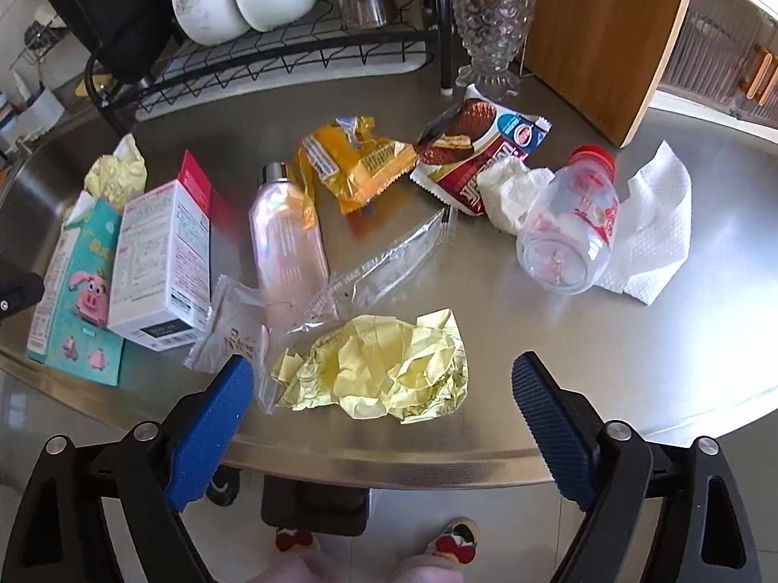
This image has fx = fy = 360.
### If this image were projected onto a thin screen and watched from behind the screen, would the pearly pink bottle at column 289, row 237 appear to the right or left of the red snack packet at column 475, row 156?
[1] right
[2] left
[1] right

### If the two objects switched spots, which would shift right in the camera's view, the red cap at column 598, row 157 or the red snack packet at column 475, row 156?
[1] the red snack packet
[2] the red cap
[1] the red snack packet

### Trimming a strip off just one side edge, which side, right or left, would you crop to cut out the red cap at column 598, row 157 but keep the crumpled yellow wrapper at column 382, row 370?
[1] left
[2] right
[2] right

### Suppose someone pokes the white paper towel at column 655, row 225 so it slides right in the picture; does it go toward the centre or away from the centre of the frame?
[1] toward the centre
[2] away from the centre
[2] away from the centre

